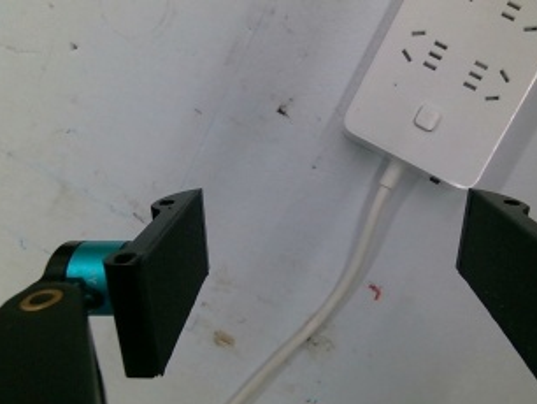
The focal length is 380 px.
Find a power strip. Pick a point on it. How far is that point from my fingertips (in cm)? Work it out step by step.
Where the fingertips would meet: pixel (334, 217), depth ≈ 11.2 cm
Power strip: pixel (464, 79), depth ≈ 21.2 cm
Forward = object depth − fingertip depth = 21.2 − 11.2 = 10.0 cm
Right of the fingertips ≈ 8.2 cm
Down from the fingertips ≈ -7.5 cm
Total distance = √(forward² + right² + down²) = √(10.0² + 8.2² + (-7.5)²) = 14.9 cm
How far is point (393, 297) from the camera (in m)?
0.25
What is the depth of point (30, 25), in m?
0.27
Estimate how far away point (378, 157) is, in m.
0.25
